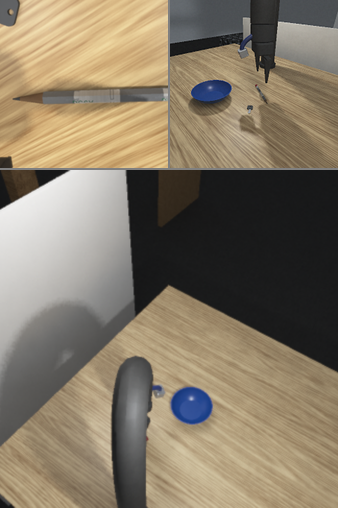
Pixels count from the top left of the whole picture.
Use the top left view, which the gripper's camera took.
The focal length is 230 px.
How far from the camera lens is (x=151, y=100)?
0.152 meters

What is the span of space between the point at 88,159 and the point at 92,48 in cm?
8.9

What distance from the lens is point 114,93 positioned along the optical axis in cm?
15.4

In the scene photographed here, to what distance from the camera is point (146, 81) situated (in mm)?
157

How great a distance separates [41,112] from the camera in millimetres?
174

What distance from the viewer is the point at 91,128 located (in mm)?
174

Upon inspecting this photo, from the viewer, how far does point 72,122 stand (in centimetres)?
17.4

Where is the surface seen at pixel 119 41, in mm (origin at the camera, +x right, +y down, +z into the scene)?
(23, -28, 150)

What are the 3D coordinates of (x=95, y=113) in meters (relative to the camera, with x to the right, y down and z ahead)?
(0.009, 0.021, 0.169)

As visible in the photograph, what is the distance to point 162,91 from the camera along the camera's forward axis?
15.1cm

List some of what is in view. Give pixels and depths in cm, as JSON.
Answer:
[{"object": "pencil", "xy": [117, 96], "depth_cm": 15.3}]

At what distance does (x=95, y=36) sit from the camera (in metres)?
0.151

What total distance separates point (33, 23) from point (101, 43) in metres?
0.046
